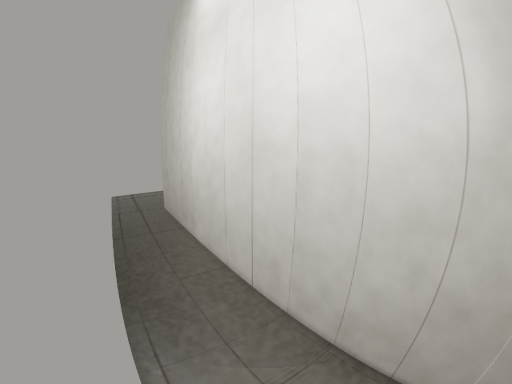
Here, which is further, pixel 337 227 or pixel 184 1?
pixel 184 1

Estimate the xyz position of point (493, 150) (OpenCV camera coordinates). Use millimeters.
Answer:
(558, -97, 307)

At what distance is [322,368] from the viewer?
2.128 feet

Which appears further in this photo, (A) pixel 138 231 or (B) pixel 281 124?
(A) pixel 138 231

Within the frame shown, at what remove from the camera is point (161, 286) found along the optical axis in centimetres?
118.1

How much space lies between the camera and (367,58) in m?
0.546

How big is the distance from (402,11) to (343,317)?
3.503 feet

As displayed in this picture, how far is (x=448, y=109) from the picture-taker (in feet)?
1.278

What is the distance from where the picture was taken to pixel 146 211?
106.11 inches

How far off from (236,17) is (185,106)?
970mm

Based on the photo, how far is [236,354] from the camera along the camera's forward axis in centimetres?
74.1

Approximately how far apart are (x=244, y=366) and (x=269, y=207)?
703 mm

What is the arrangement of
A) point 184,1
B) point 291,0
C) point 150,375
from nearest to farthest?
1. point 150,375
2. point 291,0
3. point 184,1

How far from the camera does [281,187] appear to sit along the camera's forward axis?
951 mm

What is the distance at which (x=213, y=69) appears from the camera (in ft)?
4.420

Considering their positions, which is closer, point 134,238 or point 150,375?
point 150,375

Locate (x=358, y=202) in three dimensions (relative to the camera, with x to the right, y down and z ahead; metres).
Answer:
(0.324, 0.033, 0.659)

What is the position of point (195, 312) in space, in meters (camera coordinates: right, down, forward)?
(-0.304, 0.606, 0.990)

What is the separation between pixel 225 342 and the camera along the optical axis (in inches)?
31.72

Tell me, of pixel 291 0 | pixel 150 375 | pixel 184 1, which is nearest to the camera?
pixel 150 375

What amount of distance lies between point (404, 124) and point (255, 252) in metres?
0.936

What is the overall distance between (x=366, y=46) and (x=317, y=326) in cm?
109.2

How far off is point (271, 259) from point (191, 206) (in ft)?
3.609
